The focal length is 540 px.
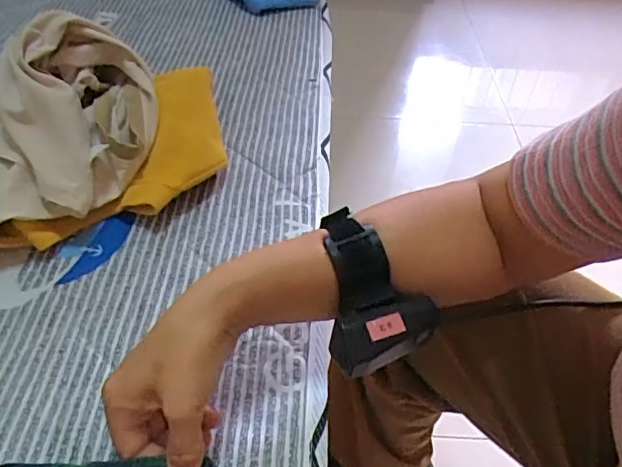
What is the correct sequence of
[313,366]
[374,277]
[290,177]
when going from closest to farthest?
[374,277] → [313,366] → [290,177]

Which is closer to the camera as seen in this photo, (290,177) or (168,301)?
(168,301)

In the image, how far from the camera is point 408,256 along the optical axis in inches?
13.96

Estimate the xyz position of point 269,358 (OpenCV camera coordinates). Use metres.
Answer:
(-0.031, 0.090, 0.398)

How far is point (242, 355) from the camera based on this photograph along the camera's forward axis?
402mm

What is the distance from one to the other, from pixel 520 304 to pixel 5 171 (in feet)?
1.371

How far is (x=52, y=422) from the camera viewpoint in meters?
0.364

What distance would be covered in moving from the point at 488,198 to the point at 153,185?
0.273 metres

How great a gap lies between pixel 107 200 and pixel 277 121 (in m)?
0.206

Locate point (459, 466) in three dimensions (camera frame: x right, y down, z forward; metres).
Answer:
(0.205, 0.320, 0.768)

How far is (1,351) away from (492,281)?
1.161 feet

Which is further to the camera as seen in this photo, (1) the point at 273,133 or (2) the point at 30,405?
(1) the point at 273,133

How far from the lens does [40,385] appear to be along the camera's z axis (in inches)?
14.94

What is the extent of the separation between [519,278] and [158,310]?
0.267m

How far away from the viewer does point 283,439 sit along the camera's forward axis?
36.3 cm

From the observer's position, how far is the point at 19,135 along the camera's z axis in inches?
16.85

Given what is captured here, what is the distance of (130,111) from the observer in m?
0.463

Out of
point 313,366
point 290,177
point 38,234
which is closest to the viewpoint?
point 313,366

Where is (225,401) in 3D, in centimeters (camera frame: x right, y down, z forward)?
(-5.9, 11.5, 37.8)

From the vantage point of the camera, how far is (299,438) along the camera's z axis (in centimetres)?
36.5

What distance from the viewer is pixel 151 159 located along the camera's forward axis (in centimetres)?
46.4

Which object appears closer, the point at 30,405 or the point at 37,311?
the point at 30,405

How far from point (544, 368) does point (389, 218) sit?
0.594 ft
